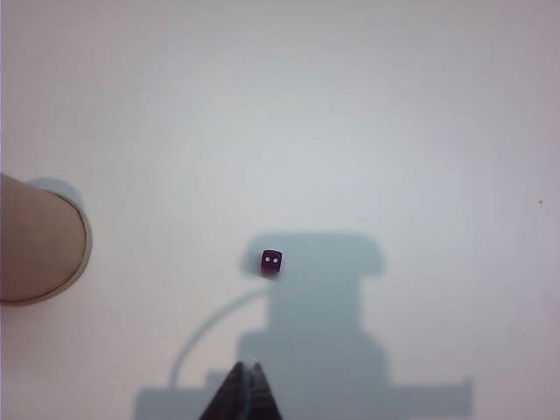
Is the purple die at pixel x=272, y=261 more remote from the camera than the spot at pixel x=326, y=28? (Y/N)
N
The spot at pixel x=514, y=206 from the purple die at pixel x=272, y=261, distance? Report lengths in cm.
Around 16.9 cm.
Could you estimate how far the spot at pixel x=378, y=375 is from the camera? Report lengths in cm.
About 23.9 cm from the camera.
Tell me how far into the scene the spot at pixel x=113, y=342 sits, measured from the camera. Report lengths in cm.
About 24.0 cm from the camera.
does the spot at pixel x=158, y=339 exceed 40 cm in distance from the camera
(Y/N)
N
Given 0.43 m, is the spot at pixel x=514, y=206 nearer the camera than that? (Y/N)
Y
